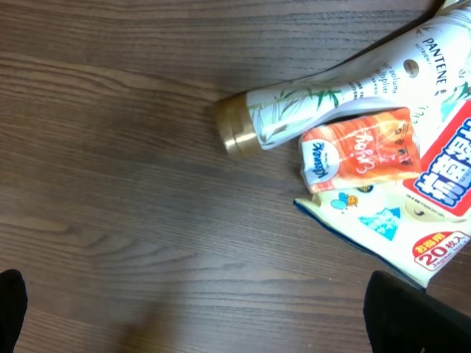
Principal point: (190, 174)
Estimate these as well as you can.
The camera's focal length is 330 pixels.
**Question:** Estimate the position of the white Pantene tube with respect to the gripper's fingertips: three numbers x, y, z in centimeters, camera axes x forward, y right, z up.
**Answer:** (10.4, 15.7, 10.1)

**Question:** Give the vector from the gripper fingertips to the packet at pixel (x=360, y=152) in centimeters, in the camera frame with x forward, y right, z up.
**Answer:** (13.8, 12.5, 5.0)

